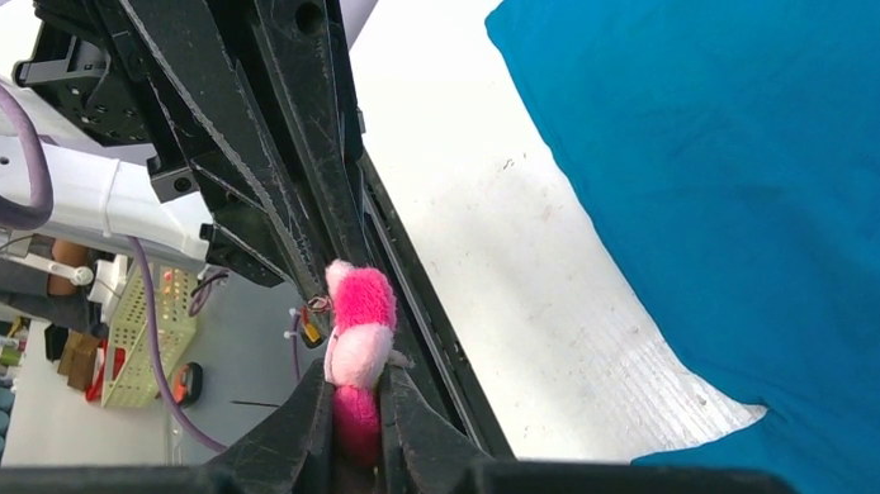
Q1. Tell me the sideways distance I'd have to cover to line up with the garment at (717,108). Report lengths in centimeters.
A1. 18.7 cm to the right, roughly.

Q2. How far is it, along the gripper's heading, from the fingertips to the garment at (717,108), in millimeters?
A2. That'd be 180 mm.

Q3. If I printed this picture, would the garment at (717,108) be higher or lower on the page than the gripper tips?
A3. The garment at (717,108) is higher in the picture.

